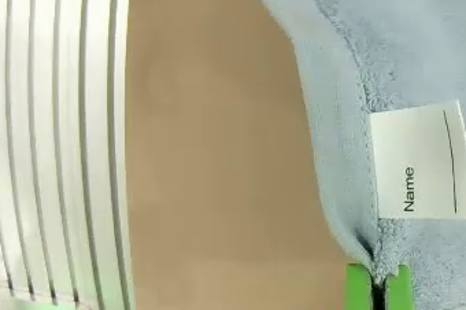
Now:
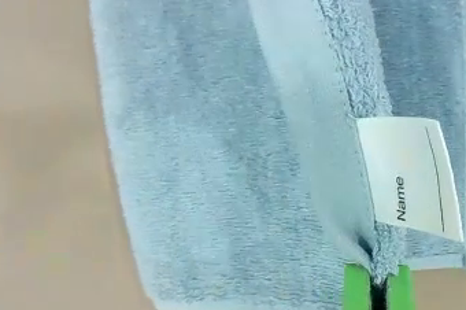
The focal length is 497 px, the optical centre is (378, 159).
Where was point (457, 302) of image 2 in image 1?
out of view
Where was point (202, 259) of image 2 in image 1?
out of view
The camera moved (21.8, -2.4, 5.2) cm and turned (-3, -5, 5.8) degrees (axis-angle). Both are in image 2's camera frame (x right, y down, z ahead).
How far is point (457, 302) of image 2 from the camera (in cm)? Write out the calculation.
Match in image 1: out of view, so can't triangulate
Depth by eye ≈ 23.3 cm
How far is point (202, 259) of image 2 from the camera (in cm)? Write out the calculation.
Match in image 1: out of view, so can't triangulate
Depth by eye ≈ 21.2 cm
